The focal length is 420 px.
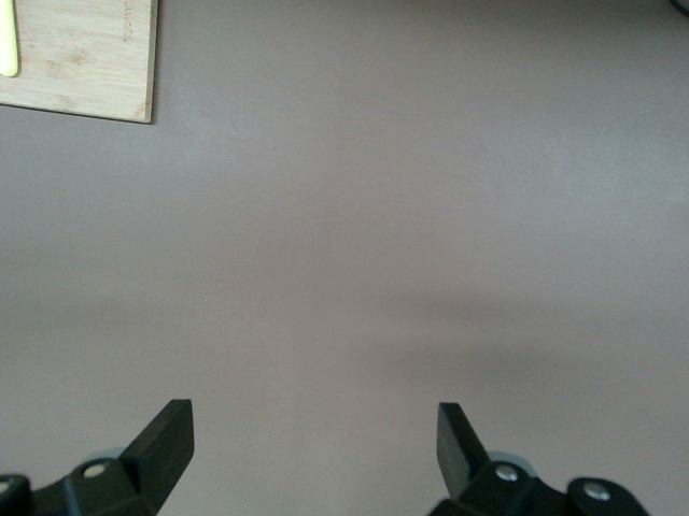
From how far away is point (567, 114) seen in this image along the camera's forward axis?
1.756 feet

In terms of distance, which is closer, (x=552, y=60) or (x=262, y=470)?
(x=552, y=60)

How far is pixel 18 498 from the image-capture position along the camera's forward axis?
99 mm

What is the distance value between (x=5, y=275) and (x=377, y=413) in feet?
1.768

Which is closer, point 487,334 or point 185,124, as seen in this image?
point 185,124

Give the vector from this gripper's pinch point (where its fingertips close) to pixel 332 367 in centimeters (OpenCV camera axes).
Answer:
(-1.0, 9.1, 42.0)

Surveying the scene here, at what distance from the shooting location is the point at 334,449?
1.987 ft

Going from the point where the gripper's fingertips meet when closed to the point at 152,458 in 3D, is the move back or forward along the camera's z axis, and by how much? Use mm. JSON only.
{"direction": "back", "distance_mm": 46}

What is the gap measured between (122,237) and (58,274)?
0.102m

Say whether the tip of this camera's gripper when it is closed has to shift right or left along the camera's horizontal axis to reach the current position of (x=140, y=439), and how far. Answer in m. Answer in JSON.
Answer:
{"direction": "left", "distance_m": 0.049}

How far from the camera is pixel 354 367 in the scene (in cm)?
58.5

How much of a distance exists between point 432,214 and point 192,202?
1.033 feet

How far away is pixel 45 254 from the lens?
0.547m

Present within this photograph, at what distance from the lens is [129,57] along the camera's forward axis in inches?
19.62

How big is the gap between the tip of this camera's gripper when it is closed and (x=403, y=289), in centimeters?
41.4

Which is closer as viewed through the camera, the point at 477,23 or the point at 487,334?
the point at 477,23

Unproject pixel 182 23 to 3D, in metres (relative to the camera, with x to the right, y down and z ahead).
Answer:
(-0.201, -0.290, 0.504)

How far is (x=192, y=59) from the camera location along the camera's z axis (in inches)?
20.15

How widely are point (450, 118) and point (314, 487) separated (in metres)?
0.556

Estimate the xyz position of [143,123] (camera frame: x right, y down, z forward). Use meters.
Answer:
(-0.255, -0.172, 0.519)

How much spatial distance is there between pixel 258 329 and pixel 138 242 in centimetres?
19.7

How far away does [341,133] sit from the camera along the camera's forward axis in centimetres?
53.2

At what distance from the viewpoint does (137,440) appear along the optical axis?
4.66 inches

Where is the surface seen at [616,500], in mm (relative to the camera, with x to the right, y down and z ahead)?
(60, 54, 92)

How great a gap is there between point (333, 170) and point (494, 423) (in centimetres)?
43.0
